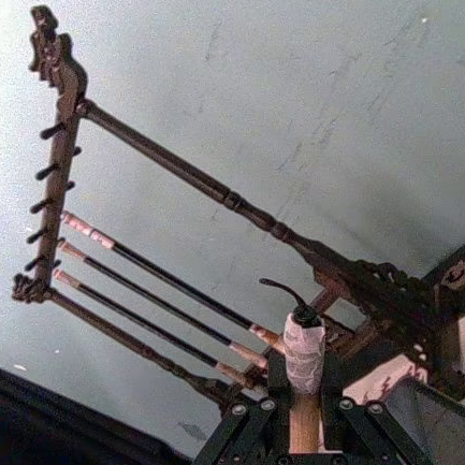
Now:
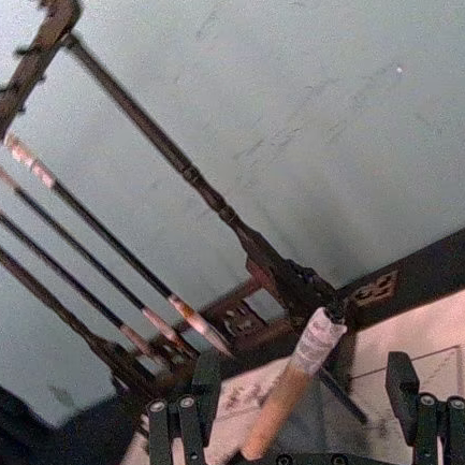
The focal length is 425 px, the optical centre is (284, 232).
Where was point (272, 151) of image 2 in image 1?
[314, 151]
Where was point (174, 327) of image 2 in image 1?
[265, 354]
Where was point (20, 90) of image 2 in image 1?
[61, 167]
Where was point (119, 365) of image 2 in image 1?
[224, 399]
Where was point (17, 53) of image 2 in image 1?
[45, 134]
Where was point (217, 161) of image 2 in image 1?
[264, 177]
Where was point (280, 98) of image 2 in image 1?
[306, 94]
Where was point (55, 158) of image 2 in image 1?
[116, 220]
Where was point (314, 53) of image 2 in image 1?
[326, 35]
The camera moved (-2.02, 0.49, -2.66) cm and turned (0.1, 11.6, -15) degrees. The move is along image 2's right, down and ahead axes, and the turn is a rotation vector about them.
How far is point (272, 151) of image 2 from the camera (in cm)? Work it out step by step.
In image 1: (314, 151)
Lens distortion: small
Corrected for the turn = (314, 151) rotated by (-0.1, -11.6, 15) degrees = (249, 151)
Disparity in x = 249 - 272 = -23 px
Pixels from centre = 249 - 284 = -35 px
Depth = (focal length × move right - pixels from centre × move ahead) / disparity = (425 × (-2.02) - (-35) × (-2.66)) / (-23) = (-858.5 - 93.1) / (-23) = -951.6 / (-23) = 41.4 cm
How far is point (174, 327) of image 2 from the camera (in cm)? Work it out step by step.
In image 1: (265, 354)
Lens distortion: small
Corrected for the turn = (265, 354) rotated by (-0.1, -11.6, 15) degrees = (145, 339)
Disparity in x = 145 - 174 = -29 px
Pixels from centre = 145 - 284 = -139 px
Depth = (focal length × move right - pixels from centre × move ahead) / disparity = (425 × (-2.02) - (-139) × (-2.66)) / (-29) = (-858.5 - 369.74) / (-29) = -1228.24 / (-29) = 42.4 cm
